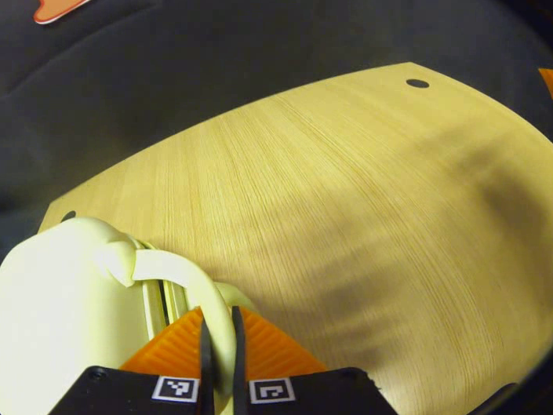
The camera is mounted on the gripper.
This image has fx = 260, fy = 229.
Where along the depth axis is the spot at pixel (x=53, y=300), counting from the camera?
A) 115 millimetres
B) 58 millimetres
A)
Please estimate how far the spot at pixel (x=237, y=333) lies from the spot at pixel (x=53, y=300).
A) 257 millimetres
B) 472 millimetres
C) 76 millimetres
D) 140 millimetres
D)
How far is the spot at pixel (x=228, y=274) from where the picture was taken?
A) 459 millimetres
B) 260 millimetres
B)
Find the distance between the spot at pixel (x=274, y=361) and the camera.
A) 191 millimetres
B) 87 millimetres
B)
the depth at the spot at pixel (x=245, y=106)?
A) 541 millimetres
B) 342 millimetres
A)
Q: distance between the spot at pixel (x=261, y=216) and the spot at pixel (x=285, y=123)?
A) 234 millimetres
B) 435 millimetres
A)
